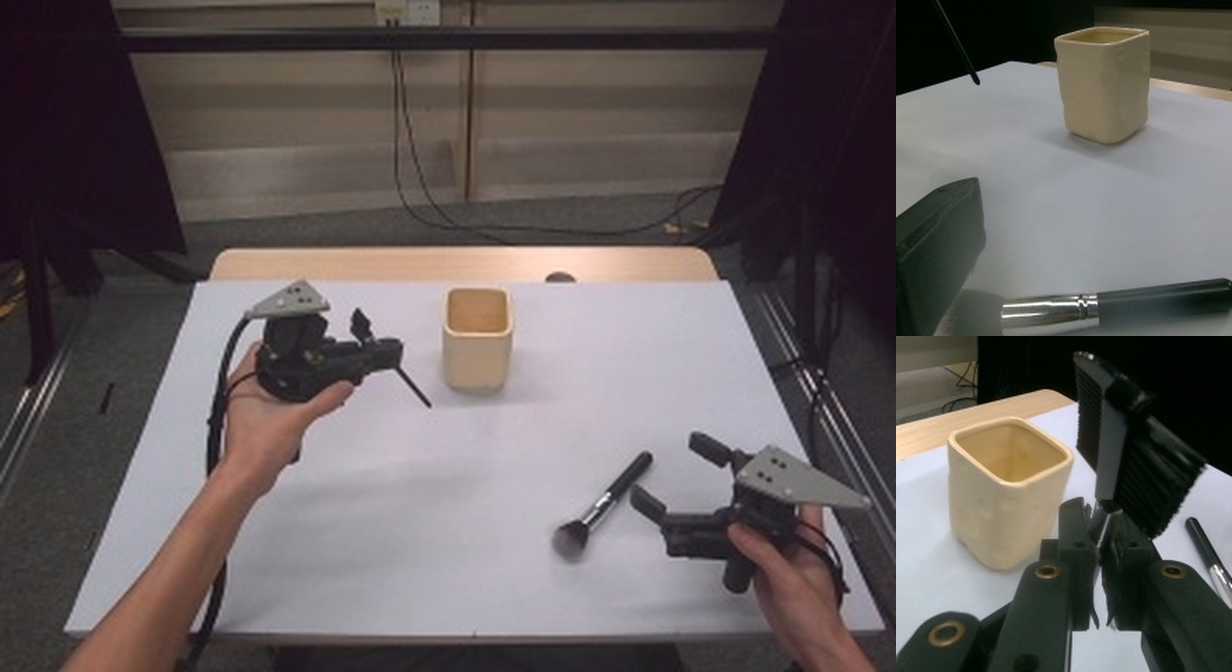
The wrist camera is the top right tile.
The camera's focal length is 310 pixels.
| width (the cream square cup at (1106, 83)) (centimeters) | 9.7 |
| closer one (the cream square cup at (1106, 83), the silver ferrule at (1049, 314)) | silver ferrule |
